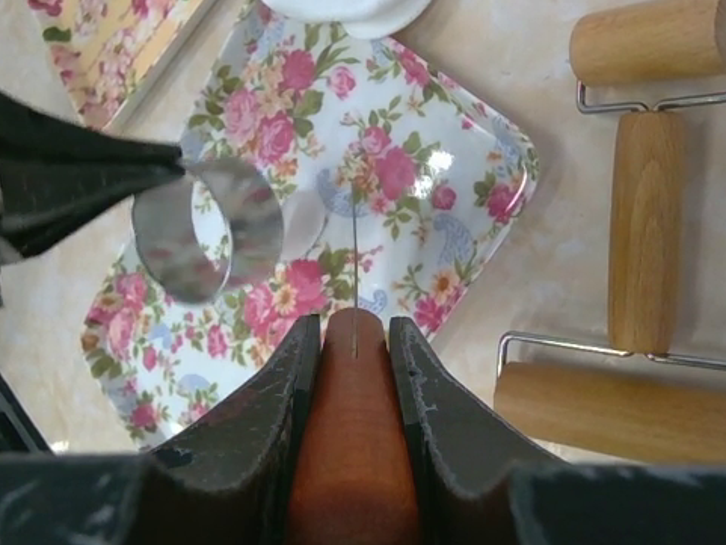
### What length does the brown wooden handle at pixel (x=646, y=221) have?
89 mm

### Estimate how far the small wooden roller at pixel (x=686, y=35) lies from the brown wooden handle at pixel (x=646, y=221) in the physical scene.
65 mm

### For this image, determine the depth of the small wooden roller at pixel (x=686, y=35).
219 mm

